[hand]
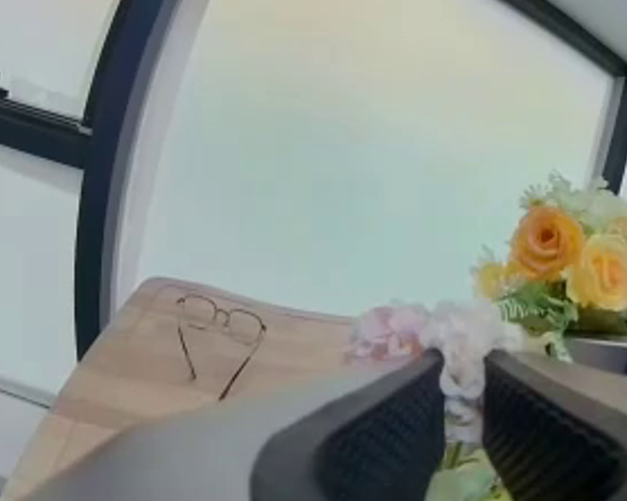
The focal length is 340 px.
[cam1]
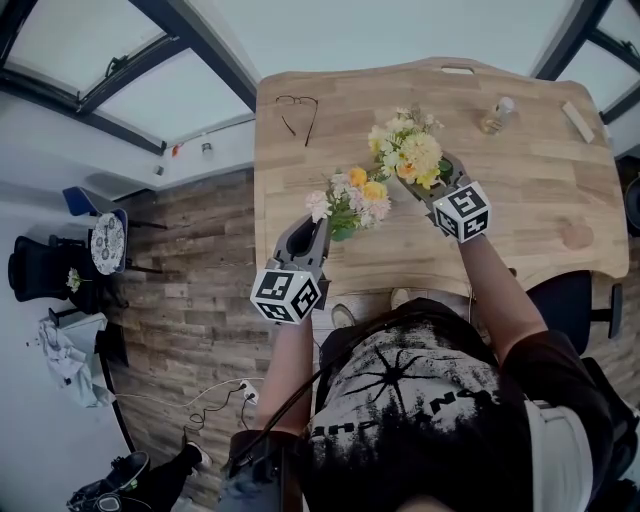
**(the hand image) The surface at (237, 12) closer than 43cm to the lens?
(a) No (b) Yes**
(a)

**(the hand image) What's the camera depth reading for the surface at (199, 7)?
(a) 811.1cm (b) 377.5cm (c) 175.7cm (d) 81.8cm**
(d)

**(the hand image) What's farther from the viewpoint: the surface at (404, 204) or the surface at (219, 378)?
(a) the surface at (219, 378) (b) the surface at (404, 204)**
(b)

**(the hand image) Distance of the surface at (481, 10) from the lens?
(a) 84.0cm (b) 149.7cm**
(a)

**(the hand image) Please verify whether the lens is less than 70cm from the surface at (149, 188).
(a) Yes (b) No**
(b)

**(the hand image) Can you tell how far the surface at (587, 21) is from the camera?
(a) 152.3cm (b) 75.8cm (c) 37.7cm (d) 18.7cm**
(b)

